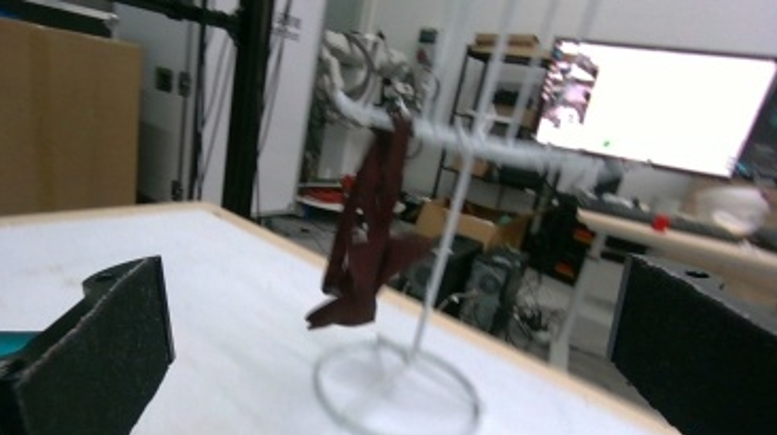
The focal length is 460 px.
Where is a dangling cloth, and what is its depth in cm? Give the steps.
Location: (372, 253)
Edges: (340, 215), (428, 251)
Apparent size = sqrt((428 - 340)^2 + (251 - 215)^2) = 95 px
Real size ≈ 6.8 cm
Depth = focal length * real size / apparent size = 460 * 6.8 / 95 = 32.9 cm
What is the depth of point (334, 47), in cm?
301.5
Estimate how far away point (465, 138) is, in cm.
30.7
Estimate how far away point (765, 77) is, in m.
1.31
